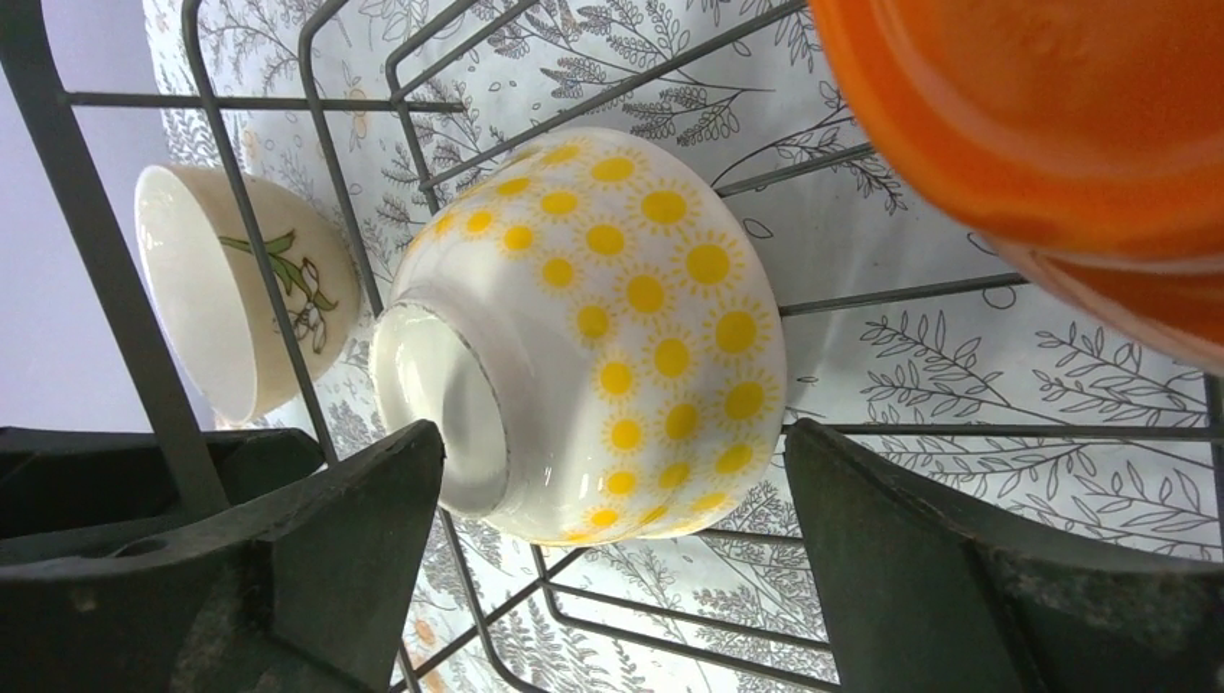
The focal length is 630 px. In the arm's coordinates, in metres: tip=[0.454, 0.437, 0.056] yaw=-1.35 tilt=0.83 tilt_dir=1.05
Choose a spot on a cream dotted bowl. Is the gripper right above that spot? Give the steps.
Cream dotted bowl: at (579, 332)
Spot straight below the gripper: (614, 430)
Error right in the image: about 0.003 m
Error up in the image: about 0.029 m
Image right, in the arm's axes = (cos(yaw), sin(yaw)) = (cos(-1.35), sin(-1.35)) = (0.219, -0.976)
Image up, in the arm's axes = (-sin(yaw), cos(yaw)) = (0.976, 0.219)
Move = error right * image right + error up * image up = 0.003 * (0.219, -0.976) + 0.029 * (0.976, 0.219) = (0.029, 0.003) m
Goal = tip + move = (0.454, 0.437) + (0.029, 0.003) = (0.483, 0.440) m
Length of the move = sqrt(0.029^2 + 0.003^2) = 0.029 m
Lined up (within 0.02 m)? 0.029 >= 0.02, so no
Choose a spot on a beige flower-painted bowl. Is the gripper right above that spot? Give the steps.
Beige flower-painted bowl: at (197, 285)
Spot straight below the gripper: (614, 430)
Error right in the image: about -0.257 m
Error up in the image: about -0.002 m
Image right, in the arm's axes = (cos(yaw), sin(yaw)) = (cos(-1.35), sin(-1.35)) = (0.219, -0.976)
Image up, in the arm's axes = (-sin(yaw), cos(yaw)) = (0.976, 0.219)
Move = error right * image right + error up * image up = -0.257 * (0.219, -0.976) + (-0.002) * (0.976, 0.219) = (-0.058, 0.250) m
Goal = tip + move = (0.454, 0.437) + (-0.058, 0.250) = (0.396, 0.687) m
Length of the move = sqrt((-0.058)^2 + 0.250^2) = 0.257 m
Lined up (within 0.02 m)? 0.257 >= 0.02, so no
